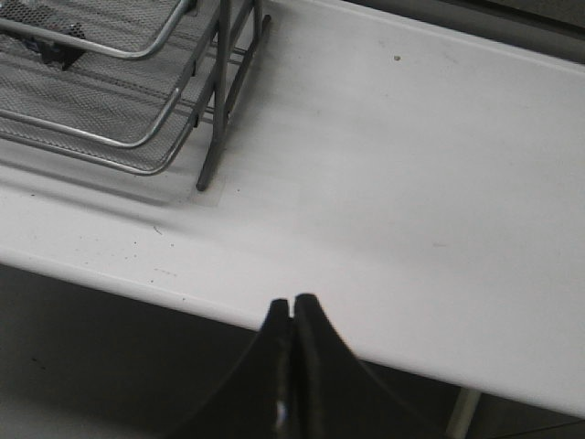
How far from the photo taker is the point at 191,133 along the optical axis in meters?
0.477

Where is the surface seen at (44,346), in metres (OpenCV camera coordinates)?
(-0.574, 0.321, 1.063)

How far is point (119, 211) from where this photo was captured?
0.420 metres

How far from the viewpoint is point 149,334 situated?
43.48 inches

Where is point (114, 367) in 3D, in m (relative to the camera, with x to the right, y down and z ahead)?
(-0.407, 0.368, 1.058)

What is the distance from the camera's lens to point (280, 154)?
480 mm

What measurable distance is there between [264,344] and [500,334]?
15.18 inches

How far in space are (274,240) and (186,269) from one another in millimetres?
85

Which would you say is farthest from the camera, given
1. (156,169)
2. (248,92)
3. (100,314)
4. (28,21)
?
(100,314)

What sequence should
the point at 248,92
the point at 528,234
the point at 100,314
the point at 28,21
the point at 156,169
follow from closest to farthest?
the point at 28,21 < the point at 156,169 < the point at 528,234 < the point at 248,92 < the point at 100,314

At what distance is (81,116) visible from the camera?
456 mm

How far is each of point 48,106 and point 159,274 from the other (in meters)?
0.217

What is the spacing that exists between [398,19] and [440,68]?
9.9 cm

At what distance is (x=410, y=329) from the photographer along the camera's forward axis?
0.399 metres

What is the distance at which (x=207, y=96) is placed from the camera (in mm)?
408

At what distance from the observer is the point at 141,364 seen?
106.9 cm

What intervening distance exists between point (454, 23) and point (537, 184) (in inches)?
10.26

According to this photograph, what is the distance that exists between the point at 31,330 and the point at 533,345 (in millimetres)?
1081

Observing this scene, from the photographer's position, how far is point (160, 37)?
11.71 inches

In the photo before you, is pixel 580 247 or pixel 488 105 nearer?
pixel 580 247

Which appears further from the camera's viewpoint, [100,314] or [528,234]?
[100,314]

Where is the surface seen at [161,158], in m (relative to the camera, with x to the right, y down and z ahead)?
(-0.113, -0.044, 0.398)
